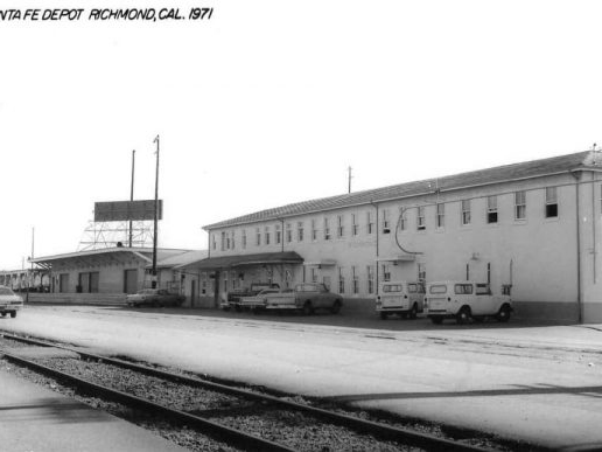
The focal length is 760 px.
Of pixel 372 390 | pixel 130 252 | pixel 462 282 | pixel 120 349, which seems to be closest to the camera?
pixel 372 390

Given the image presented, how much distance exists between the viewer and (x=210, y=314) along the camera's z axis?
4354 cm

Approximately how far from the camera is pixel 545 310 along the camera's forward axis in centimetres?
3267

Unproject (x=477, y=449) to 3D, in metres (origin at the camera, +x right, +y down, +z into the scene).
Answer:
(1.70, 2.14, 7.29)

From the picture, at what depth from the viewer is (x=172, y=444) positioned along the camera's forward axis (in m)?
7.95

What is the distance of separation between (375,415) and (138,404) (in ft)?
11.1

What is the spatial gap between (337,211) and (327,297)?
6596mm

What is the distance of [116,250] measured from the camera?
69027mm

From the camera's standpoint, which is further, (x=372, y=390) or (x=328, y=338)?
(x=328, y=338)

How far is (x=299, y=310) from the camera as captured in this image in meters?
42.9

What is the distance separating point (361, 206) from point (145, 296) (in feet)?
67.4

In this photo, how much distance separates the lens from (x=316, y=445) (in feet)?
26.4

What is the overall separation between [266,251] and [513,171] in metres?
23.6

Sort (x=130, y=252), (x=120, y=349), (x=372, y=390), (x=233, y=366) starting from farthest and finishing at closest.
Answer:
(x=130, y=252) → (x=120, y=349) → (x=233, y=366) → (x=372, y=390)

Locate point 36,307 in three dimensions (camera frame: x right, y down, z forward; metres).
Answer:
(-19.70, 6.09, 57.25)

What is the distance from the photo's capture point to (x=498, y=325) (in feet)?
103

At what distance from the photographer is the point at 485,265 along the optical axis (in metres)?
36.1

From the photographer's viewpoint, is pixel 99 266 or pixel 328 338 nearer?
pixel 328 338

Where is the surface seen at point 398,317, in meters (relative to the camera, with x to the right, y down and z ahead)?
(4.93, 4.61, 38.43)

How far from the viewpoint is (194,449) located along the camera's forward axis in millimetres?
7895

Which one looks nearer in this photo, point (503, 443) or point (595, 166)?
point (503, 443)

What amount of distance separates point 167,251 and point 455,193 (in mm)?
44411

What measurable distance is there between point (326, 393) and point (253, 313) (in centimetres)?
3353
